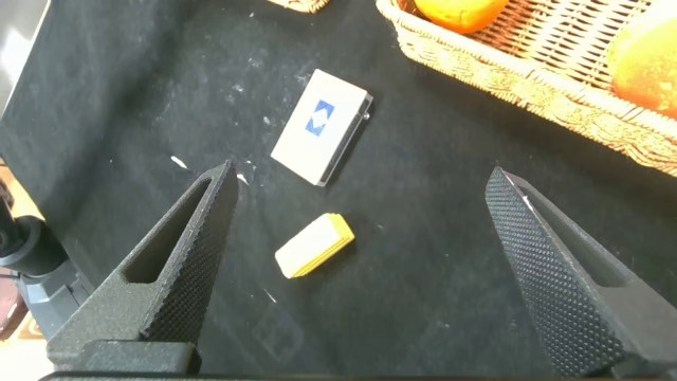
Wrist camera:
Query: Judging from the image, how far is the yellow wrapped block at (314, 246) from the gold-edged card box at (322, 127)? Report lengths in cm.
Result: Roughly 11.2 cm.
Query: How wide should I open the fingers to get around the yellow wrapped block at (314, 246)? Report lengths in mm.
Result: Roughly 35 mm.
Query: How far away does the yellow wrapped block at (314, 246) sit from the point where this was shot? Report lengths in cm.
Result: Roughly 30.0 cm.
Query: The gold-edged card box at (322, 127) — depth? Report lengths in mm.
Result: Roughly 328 mm.
